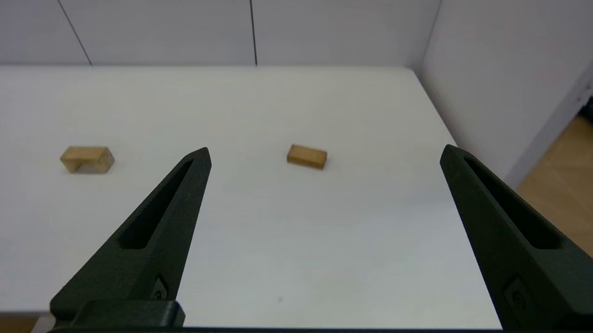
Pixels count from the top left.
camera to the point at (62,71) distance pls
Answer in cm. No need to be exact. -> about 68 centimeters
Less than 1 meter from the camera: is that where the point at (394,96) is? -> yes
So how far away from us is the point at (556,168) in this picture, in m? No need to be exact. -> about 1.48 meters
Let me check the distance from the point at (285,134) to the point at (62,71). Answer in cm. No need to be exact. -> about 57 centimeters
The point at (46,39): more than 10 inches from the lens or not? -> yes
